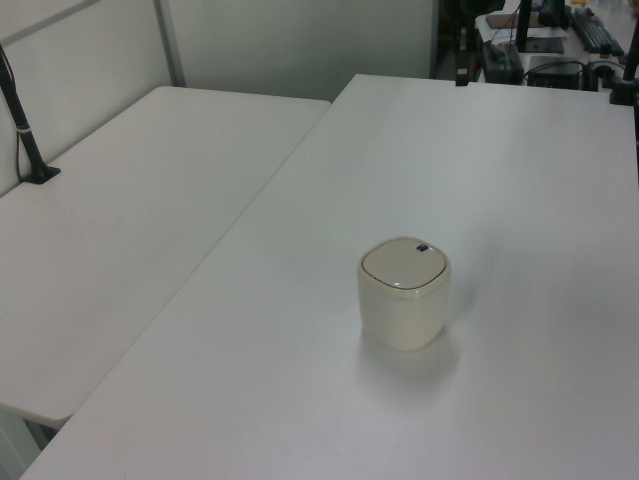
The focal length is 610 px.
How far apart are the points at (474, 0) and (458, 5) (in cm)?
2.5
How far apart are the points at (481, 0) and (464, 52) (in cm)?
8.1
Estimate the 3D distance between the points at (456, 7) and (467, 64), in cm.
9.6
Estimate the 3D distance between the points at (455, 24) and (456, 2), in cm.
6.7
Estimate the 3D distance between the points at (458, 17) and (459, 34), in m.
0.026
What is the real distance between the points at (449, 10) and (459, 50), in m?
0.065
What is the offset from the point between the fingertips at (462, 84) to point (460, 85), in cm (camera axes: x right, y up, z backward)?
-0.5, -0.3, 0.7
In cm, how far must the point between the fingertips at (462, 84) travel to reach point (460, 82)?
1.9
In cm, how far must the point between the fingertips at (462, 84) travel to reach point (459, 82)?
1.9
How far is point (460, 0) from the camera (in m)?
0.958
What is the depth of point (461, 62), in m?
1.025
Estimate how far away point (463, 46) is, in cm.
97.9
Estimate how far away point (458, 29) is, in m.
0.983
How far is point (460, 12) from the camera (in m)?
0.969
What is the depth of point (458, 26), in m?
0.982
